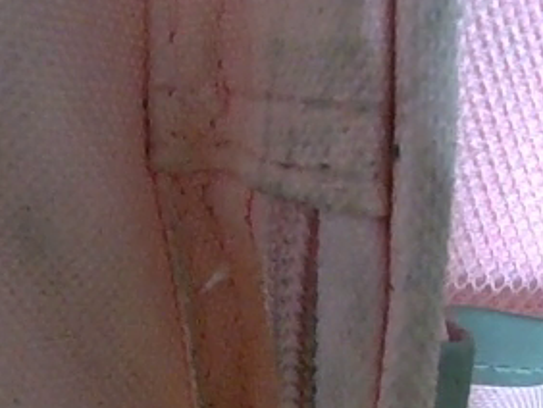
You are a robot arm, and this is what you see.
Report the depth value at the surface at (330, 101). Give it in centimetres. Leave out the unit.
6.4
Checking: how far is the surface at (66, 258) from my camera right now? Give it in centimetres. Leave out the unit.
8.3
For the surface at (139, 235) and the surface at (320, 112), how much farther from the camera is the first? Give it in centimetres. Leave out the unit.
2.2
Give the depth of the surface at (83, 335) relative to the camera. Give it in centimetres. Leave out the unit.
8.5
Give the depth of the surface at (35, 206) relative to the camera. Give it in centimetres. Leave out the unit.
8.1
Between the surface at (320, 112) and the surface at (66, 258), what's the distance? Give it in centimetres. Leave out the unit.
3.4
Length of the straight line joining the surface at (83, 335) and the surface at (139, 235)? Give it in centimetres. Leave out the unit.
1.3
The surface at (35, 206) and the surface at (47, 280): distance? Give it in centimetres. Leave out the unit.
0.8
